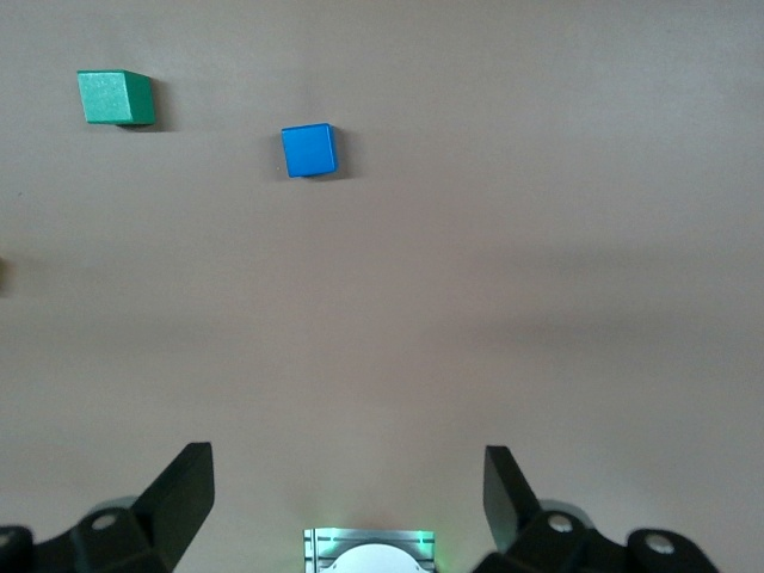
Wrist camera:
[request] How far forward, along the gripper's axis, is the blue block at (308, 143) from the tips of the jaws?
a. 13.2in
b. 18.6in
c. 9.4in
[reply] a. 13.2in
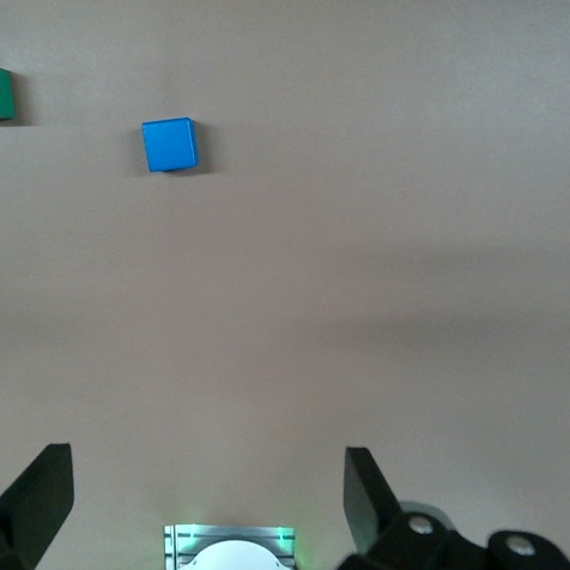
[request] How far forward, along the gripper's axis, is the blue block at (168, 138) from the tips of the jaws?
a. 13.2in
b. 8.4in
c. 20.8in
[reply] a. 13.2in
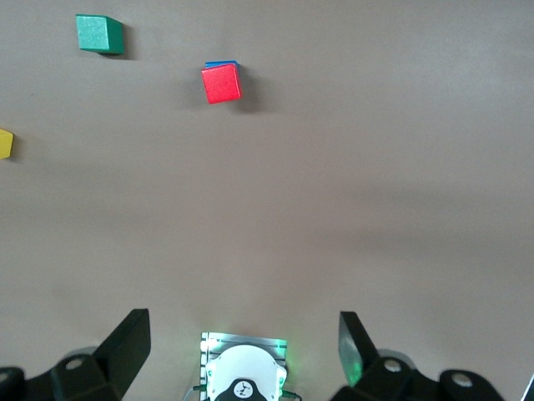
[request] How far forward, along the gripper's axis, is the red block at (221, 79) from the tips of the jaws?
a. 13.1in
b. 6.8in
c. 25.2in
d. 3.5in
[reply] a. 13.1in
